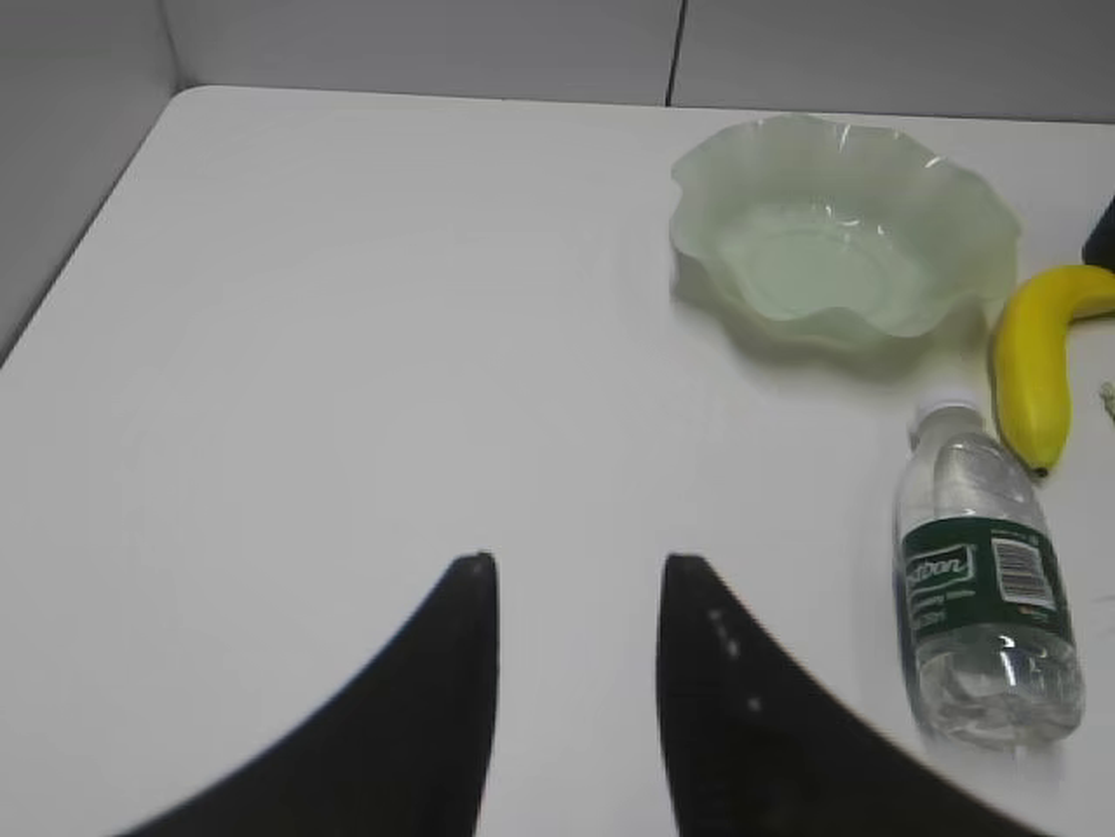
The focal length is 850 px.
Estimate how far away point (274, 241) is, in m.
0.557
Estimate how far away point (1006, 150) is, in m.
0.689
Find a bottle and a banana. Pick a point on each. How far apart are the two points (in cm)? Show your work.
Bottle: at (1000, 684), depth ~ 32.6 cm
Banana: at (1074, 292), depth ~ 52.3 cm
Difference across the image ~ 22.3 cm
Depth difference = 52.3 - 32.6 = 19.7 cm
Total distance = sqrt(difference across the image**2 + depth difference**2) = sqrt(22.3**2 + 19.7**2) = 29.8 cm
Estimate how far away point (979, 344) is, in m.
0.523
